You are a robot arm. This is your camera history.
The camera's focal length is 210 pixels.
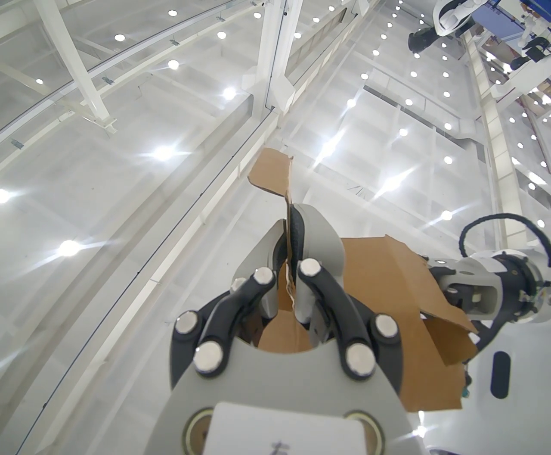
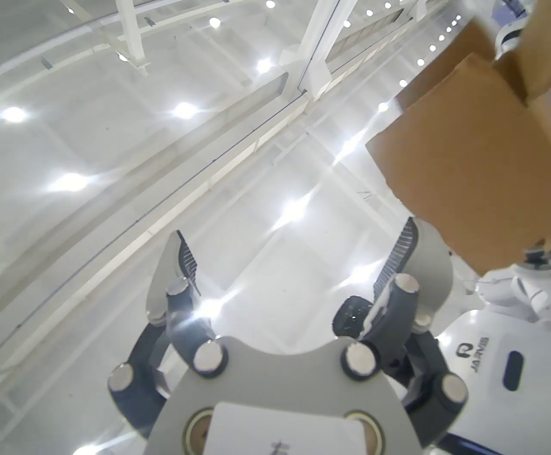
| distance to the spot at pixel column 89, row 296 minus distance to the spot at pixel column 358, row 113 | -2.1 m. |
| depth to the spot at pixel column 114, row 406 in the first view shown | 2.9 m. |
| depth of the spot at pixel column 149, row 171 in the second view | 3.7 m. |
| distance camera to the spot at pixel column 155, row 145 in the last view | 3.7 m. |
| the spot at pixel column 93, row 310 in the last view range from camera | 3.2 m. |
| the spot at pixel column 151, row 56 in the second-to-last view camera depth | 4.3 m. |
